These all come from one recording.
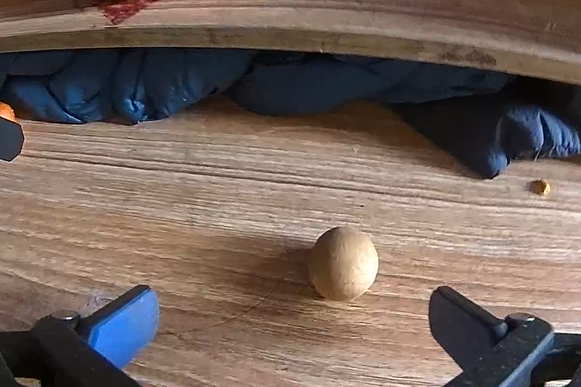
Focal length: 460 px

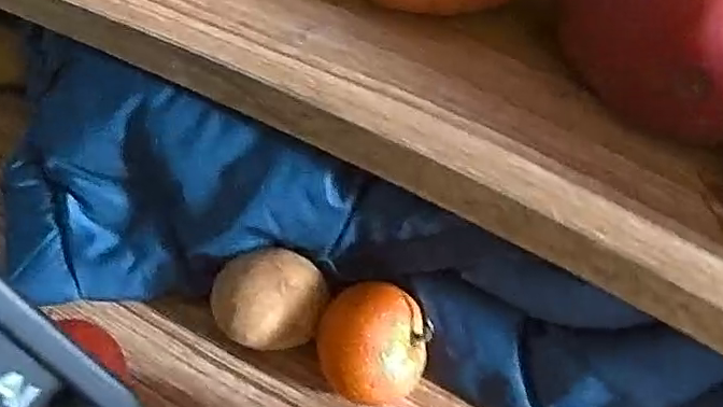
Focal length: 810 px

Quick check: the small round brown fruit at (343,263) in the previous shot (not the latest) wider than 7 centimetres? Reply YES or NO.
NO

